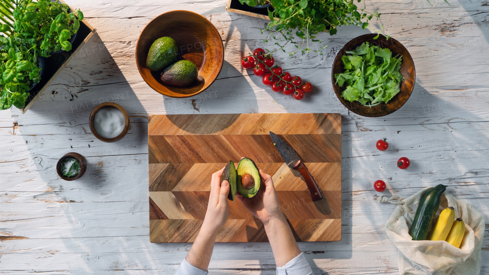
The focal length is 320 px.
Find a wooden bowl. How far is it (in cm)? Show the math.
Location: (190, 49)
Edge pixels: (143, 29), (220, 69)
Span in the image = sqrt((220 - 143)^2 + (69 - 29)^2) = 87 px
True span ≈ 21.1 cm
Depth = focal length * true span / span in the image = 320 * 21.1 / 87 = 77.6 cm
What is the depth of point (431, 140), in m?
0.85
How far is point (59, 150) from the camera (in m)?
0.86
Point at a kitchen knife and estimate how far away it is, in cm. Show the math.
Location: (297, 165)
Edge pixels: (270, 131), (321, 199)
Span in the image = sqrt((321 - 270)^2 + (199 - 131)^2) = 85 px
True span ≈ 21.7 cm
Depth = focal length * true span / span in the image = 320 * 21.7 / 85 = 81.7 cm
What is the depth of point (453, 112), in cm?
84.4
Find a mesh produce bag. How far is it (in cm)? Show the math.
Location: (435, 249)
Edge pixels: (386, 224), (480, 254)
Span in the image = sqrt((480 - 386)^2 + (254 - 224)^2) = 99 px
True span ≈ 25.1 cm
Depth = focal length * true span / span in the image = 320 * 25.1 / 99 = 81.1 cm
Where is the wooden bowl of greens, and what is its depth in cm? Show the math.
Location: (373, 76)
Edge pixels: (331, 80), (415, 71)
Span in the image = sqrt((415 - 331)^2 + (80 - 71)^2) = 84 px
True span ≈ 20.3 cm
Depth = focal length * true span / span in the image = 320 * 20.3 / 84 = 77.3 cm
